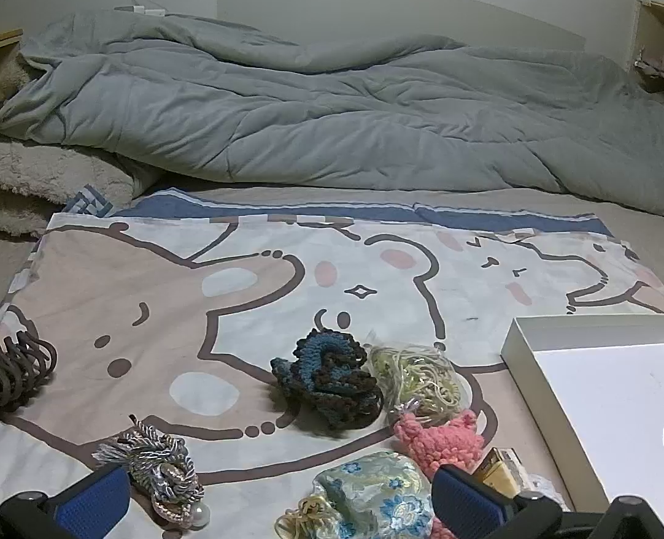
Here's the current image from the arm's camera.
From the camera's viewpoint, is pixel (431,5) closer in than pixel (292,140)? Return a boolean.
False
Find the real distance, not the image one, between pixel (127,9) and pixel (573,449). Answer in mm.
Approximately 1187 mm
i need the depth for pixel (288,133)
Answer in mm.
Approximately 793 mm
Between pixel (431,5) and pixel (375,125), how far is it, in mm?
Approximately 633 mm
